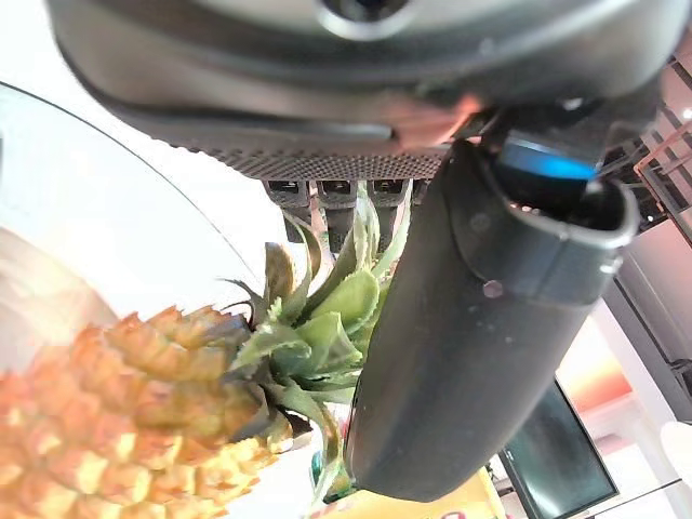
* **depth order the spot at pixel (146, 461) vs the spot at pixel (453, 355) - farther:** the spot at pixel (146, 461)
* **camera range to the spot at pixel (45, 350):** 3in
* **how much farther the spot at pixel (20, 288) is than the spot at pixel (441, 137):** 5in
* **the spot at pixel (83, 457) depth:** 4in
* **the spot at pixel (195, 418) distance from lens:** 4in
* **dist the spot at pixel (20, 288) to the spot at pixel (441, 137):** 9in
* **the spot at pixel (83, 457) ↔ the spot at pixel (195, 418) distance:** 1in
